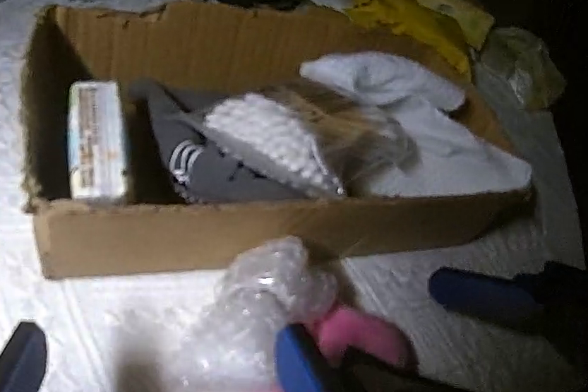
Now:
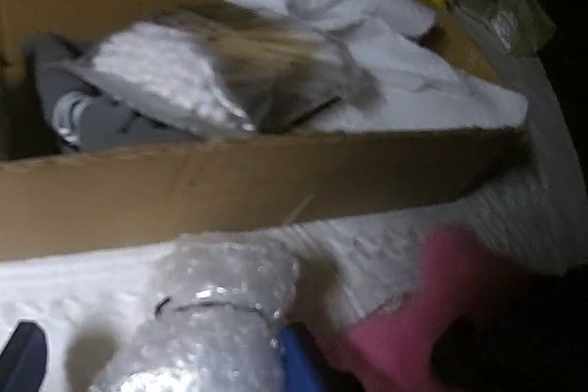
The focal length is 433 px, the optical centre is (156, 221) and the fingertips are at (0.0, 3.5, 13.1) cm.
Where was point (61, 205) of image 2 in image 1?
[203, 237]
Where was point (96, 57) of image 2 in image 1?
[210, 115]
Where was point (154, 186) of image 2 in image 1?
[271, 228]
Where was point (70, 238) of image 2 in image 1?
[186, 260]
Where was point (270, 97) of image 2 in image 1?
[344, 161]
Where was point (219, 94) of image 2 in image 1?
[320, 163]
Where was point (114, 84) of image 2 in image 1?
[226, 140]
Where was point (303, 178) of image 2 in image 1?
[364, 226]
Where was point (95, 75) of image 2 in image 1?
[209, 130]
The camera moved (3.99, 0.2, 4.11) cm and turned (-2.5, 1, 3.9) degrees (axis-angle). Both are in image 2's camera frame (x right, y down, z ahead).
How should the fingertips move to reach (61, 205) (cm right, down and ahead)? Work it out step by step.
Match in image 1: (203, 237)
Lens distortion: small
Without the rotation = (203, 237) rotated by (2.5, -1, -3.9) degrees = (196, 215)
Disparity in x = 196 − 61 = 135 px
Pixels from centre = 196 − 156 = 40 px
Depth = (focal length × move right − pixels from centre × move ahead) / disparity = (433 × 3.99 − 40 × 4.11) / 135 = (1727.67 − 164.4) / 135 = 1563.27 / 135 = 11.6 cm
Right of the camera = (x − centre x) × depth / focal length = (61 − 156) × 11.6 / 433 = -2.5 cm
Down from the camera = (y − centre y) × depth / focal length = (205 − 221) × 11.6 / 433 = -0.4 cm
Offset = (right, down, depth) − fingertips = (-2.5, -0.4, 11.6) − (0.0, 3.5, 13.1) = (-2.5, -3.9, -1.5) cm
Between the fingers? no
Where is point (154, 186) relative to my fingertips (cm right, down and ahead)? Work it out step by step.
Match in image 1: (271, 228)
Lens distortion: small
Without the rotation = (271, 228) rotated by (2.5, -1, -3.9) degrees = (263, 202)
Disparity in x = 263 − 154 = 109 px
Pixels from centre = 263 − 156 = 107 px
Depth = (focal length × move right − pixels from centre × move ahead) / disparity = (433 × 3.99 − 107 × 4.11) / 109 = (1727.67 − 439.77) / 109 = 1287.9 / 109 = 11.8 cm
Right of the camera = (x − centre x) × depth / focal length = (154 − 156) × 11.8 / 433 = -0.1 cm
Down from the camera = (y − centre y) × depth / focal length = (186 − 221) × 11.8 / 433 = -1.0 cm
Offset = (right, down, depth) − fingertips = (-0.1, -1.0, 11.8) − (0.0, 3.5, 13.1) = (-0.1, -4.5, -1.3) cm
Between the fingers? no
